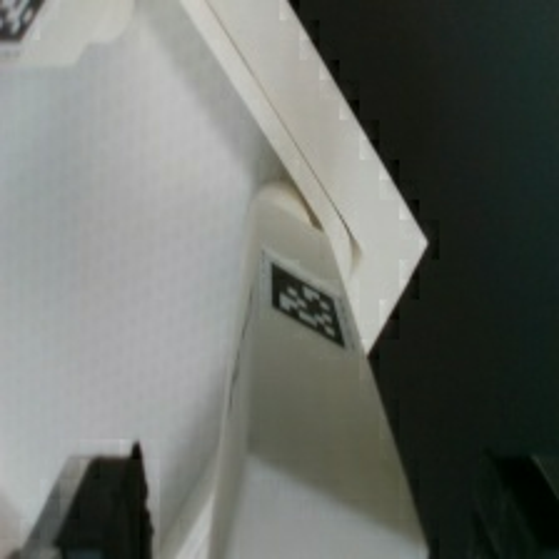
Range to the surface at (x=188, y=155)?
~18.6 cm
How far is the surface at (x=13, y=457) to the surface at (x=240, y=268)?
~13.6 cm
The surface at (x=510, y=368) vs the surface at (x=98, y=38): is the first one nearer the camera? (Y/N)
N
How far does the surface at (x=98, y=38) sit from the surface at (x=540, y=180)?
~21.0 cm
